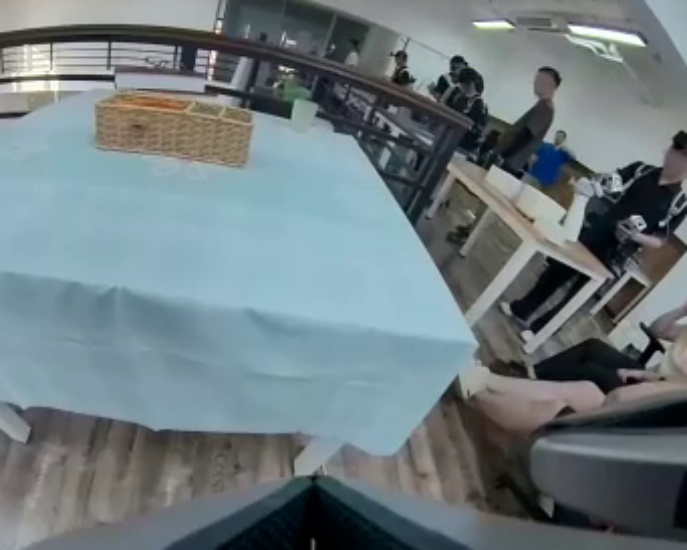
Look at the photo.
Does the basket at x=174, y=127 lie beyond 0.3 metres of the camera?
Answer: Yes
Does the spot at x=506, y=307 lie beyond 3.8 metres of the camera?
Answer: No
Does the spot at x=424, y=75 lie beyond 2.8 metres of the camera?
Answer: Yes
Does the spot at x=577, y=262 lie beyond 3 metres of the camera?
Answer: No
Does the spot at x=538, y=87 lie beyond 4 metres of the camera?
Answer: No
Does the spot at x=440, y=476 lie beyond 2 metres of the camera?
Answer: No
